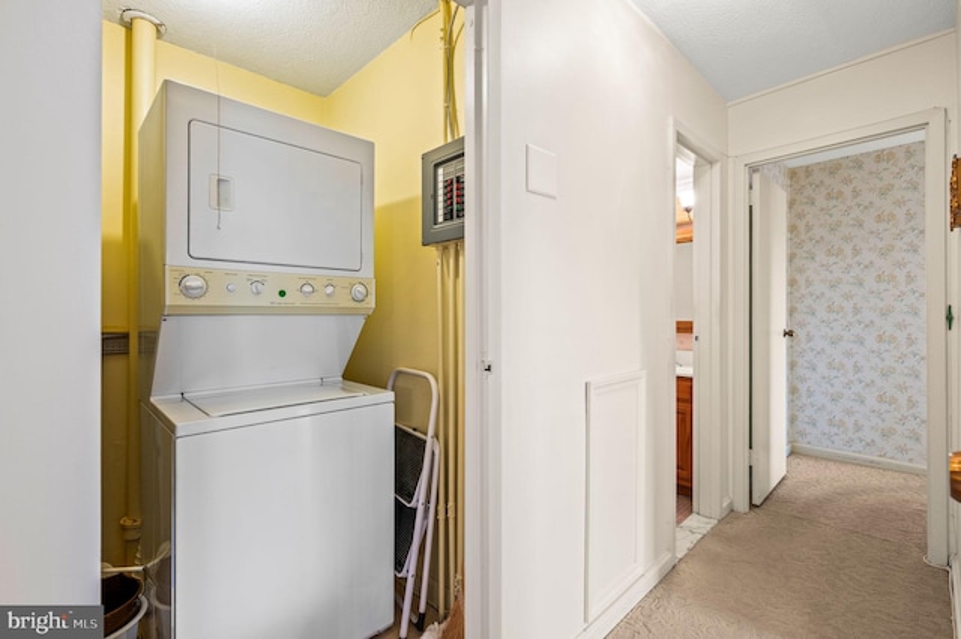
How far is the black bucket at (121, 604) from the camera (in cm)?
153.0
